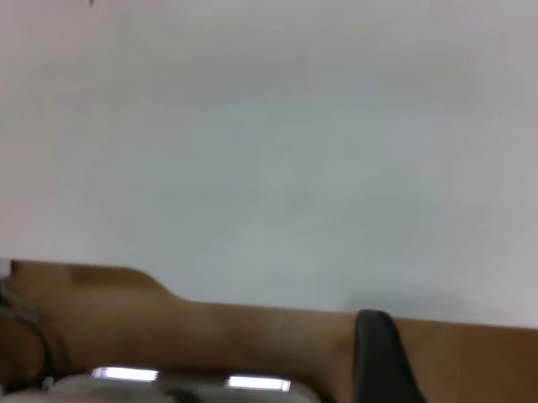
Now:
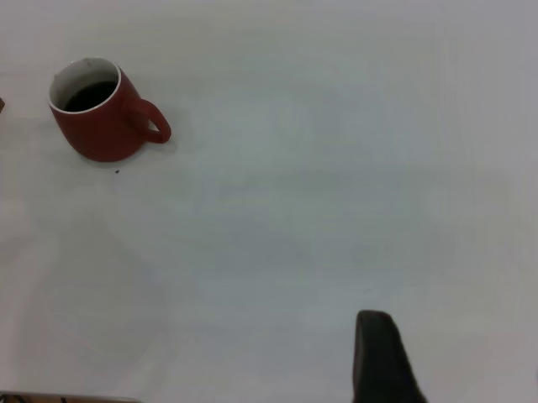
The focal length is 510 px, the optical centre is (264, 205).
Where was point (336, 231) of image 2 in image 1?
[360, 90]
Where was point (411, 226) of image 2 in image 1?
[448, 84]
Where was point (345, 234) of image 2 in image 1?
[370, 94]
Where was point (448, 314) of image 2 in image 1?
[478, 187]
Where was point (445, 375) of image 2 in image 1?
[466, 252]
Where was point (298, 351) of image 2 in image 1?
[311, 225]
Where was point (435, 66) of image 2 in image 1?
out of view
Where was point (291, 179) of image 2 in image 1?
[310, 23]
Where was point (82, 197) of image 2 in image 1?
[67, 45]
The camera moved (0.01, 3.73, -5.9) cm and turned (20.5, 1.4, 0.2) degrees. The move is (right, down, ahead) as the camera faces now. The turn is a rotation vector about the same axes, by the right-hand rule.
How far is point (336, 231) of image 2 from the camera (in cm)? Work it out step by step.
In image 1: (360, 90)
Lens distortion: small
Corrected for the turn = (360, 90) rotated by (-20.5, -1.4, -0.2) degrees = (346, 275)
Shift in y = 275 - 231 = 44 px
Pixels from centre = 275 - 205 = 70 px
Depth = (focal length · move down - pixels from centre · move ahead) / shift = (510 · 3.73 - 70 · (-5.9)) / 44 = (1902.3 - (-413)) / 44 = 2315.3 / 44 = 52.6 cm
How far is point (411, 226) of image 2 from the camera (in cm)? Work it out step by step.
In image 1: (448, 84)
Lens distortion: small
Corrected for the turn = (448, 84) rotated by (-20.5, -1.4, -0.2) degrees = (430, 269)
Shift in y = 269 - 226 = 43 px
Pixels from centre = 269 - 205 = 64 px
Depth = (focal length · move down - pixels from centre · move ahead) / shift = (510 · 3.73 - 64 · (-5.9)) / 43 = (1902.3 - (-377.6)) / 43 = 2279.9 / 43 = 53.0 cm
